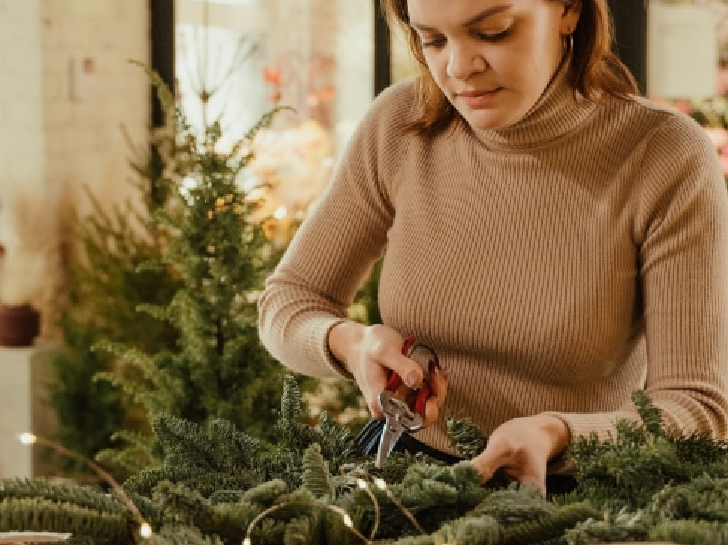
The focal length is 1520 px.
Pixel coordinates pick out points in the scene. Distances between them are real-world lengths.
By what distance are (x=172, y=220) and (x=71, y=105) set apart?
104 centimetres

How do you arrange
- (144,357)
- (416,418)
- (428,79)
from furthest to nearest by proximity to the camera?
(144,357) > (428,79) > (416,418)

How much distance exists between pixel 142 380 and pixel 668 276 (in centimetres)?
310

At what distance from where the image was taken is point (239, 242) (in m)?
4.25

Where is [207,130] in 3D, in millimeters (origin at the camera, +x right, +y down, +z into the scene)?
(-435, -393, 4172)

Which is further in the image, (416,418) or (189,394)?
(189,394)

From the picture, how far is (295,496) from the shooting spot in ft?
4.58

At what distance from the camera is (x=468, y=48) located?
1.94 m

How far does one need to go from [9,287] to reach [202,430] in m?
3.51

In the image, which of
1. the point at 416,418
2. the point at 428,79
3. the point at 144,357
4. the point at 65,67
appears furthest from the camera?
the point at 65,67

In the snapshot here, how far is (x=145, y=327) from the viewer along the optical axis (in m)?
4.92

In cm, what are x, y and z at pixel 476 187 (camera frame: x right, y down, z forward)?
(16, -12, 215)

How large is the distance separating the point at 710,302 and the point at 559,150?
1.01ft

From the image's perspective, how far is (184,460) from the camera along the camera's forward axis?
1582mm

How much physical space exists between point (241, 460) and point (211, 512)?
19 cm

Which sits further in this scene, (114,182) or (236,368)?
(114,182)

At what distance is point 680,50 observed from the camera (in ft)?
17.6

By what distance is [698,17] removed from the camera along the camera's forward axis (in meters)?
5.36

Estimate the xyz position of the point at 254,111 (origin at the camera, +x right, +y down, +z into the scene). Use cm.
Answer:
(-42, -62, 575)

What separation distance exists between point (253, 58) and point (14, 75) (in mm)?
1061

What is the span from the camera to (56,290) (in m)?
5.16

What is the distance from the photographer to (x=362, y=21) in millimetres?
5619
